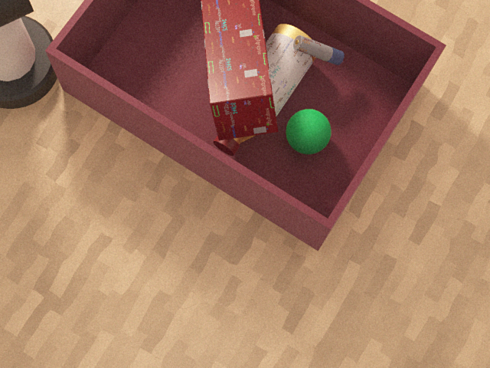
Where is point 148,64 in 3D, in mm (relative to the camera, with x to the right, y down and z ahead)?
(-123, -152, 1112)

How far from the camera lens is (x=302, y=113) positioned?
104.9 centimetres

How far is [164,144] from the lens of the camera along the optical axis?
1.039 m

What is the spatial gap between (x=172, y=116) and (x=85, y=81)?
0.135 m

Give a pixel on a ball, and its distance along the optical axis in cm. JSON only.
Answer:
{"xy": [308, 131], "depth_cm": 103.7}

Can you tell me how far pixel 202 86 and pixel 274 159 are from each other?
0.133 m

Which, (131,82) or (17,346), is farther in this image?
(131,82)

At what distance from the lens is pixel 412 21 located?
1.143 m

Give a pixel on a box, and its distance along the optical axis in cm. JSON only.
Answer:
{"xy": [237, 69], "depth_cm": 97.2}

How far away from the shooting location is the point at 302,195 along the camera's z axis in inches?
42.18

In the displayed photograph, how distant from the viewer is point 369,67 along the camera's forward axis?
1.120 m

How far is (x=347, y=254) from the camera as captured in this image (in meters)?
1.056

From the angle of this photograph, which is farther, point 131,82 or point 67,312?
point 131,82

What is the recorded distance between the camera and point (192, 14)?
1.133m

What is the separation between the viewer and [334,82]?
3.653 feet

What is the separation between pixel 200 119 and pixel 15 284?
0.987ft

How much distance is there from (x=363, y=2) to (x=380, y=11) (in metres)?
0.022

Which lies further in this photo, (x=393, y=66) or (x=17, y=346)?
(x=393, y=66)

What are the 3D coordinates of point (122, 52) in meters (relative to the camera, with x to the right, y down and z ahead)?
(-0.158, -0.169, 1.115)
